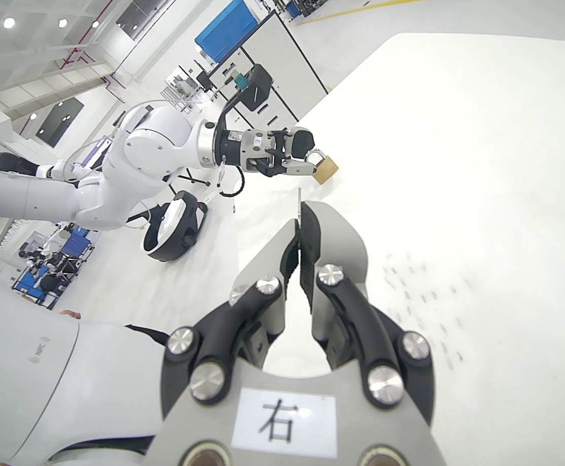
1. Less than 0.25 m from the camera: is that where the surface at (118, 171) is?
nope
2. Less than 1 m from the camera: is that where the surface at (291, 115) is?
nope
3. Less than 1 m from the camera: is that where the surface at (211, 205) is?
nope
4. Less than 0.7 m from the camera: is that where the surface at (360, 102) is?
yep
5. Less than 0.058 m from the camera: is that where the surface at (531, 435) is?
nope
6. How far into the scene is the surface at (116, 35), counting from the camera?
Around 4.486 m.
